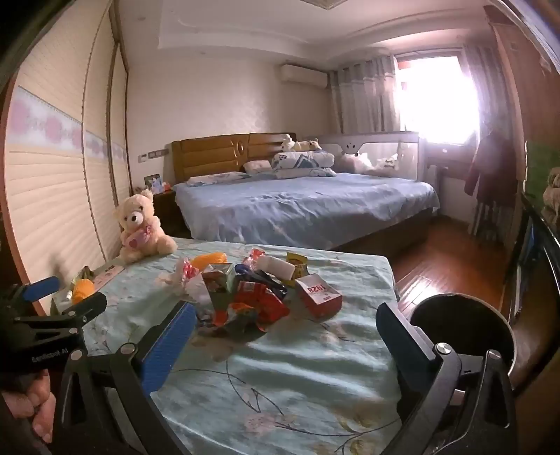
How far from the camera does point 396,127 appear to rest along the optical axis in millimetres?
2224

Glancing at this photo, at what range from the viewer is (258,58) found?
89.12 inches

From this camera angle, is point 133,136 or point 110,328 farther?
point 133,136

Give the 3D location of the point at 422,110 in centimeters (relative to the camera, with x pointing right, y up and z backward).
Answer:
(180.4, 169.8, -199.9)

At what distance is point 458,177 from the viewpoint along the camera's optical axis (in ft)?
5.907

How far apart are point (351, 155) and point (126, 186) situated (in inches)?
100.33

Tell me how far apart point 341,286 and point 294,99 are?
334.7 centimetres

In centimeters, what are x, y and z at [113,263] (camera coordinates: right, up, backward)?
(-56.1, -7.4, -54.0)

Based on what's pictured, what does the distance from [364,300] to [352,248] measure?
2.331 ft

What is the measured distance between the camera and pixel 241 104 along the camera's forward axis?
8.153 feet

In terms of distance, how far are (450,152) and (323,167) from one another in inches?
62.75

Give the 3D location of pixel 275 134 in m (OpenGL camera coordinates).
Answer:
(-0.125, 1.514, -2.815)

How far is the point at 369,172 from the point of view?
82.32 inches

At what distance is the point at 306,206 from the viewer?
2.827 feet

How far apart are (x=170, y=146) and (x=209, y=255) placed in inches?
95.73

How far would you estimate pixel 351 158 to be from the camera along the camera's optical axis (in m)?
2.242

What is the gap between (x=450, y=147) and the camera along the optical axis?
5.811ft

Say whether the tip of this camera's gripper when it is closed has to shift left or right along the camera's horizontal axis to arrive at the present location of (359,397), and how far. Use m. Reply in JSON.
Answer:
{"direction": "right", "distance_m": 0.084}

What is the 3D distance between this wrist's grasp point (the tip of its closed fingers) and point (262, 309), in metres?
0.203

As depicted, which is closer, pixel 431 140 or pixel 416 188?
pixel 416 188

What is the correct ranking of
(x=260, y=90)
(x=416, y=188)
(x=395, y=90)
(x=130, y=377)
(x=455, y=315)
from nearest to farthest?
1. (x=130, y=377)
2. (x=455, y=315)
3. (x=416, y=188)
4. (x=395, y=90)
5. (x=260, y=90)

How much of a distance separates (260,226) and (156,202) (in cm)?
182.3

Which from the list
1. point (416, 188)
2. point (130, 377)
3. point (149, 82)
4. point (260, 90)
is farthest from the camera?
point (260, 90)

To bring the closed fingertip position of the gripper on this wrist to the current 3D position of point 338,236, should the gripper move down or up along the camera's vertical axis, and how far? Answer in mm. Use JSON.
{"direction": "up", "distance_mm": 56}

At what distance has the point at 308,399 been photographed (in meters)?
0.194

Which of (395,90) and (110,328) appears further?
(395,90)

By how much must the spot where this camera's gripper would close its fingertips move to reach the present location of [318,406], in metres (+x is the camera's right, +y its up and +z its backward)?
(0.037, -0.146, -0.055)
